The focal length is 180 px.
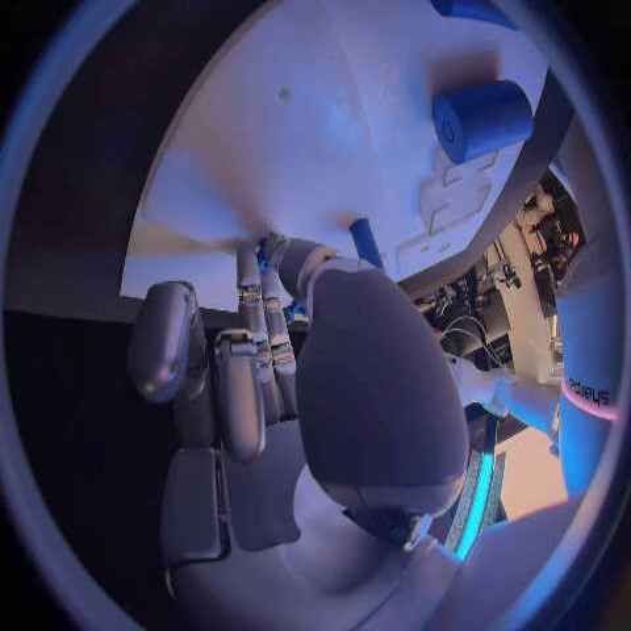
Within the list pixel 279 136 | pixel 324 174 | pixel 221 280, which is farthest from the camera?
pixel 221 280

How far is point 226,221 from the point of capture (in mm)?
96

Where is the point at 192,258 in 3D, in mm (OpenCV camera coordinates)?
(-85, -32, 108)

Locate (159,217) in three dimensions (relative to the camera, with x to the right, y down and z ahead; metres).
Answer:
(-0.083, -0.043, 0.071)

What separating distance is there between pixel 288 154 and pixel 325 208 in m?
0.046

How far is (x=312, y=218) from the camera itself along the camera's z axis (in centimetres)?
11.9

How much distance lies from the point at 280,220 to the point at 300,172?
0.032 metres

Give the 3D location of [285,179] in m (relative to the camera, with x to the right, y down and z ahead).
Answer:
(-0.014, -0.060, 0.087)

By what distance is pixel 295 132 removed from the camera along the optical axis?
0.066 metres

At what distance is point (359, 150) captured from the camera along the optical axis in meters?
0.081

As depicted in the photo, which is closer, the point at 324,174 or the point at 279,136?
the point at 279,136

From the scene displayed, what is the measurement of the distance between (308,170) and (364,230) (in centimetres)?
6.1

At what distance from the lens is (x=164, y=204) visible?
2.62 inches

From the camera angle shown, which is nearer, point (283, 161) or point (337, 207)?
point (283, 161)

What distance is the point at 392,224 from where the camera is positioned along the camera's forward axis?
15.4 centimetres

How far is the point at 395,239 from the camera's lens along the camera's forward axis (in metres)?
0.182

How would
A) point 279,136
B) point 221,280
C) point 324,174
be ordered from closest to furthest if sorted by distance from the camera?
point 279,136 < point 324,174 < point 221,280

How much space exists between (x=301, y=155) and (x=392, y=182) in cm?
7.1

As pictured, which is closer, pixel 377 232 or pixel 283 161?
pixel 283 161

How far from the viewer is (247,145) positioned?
63 mm

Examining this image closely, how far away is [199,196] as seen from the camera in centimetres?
7.4

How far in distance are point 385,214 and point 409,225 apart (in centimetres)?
4.4

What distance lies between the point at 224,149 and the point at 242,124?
0.012m
